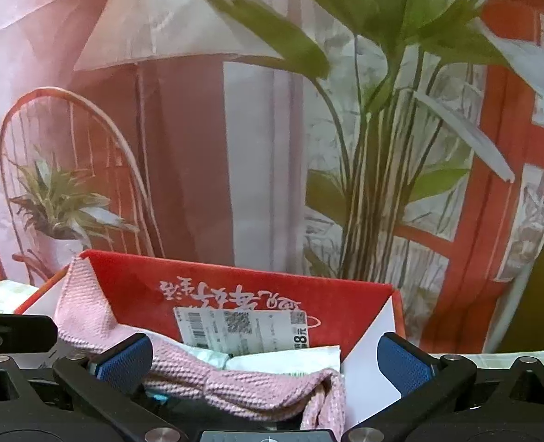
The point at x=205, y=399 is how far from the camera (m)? 0.230
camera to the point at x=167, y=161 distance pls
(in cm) 41.5
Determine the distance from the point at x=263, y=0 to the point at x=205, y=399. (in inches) 14.8
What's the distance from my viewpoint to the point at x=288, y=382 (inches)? 8.8
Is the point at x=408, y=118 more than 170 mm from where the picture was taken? Yes
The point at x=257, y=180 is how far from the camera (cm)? 41.2
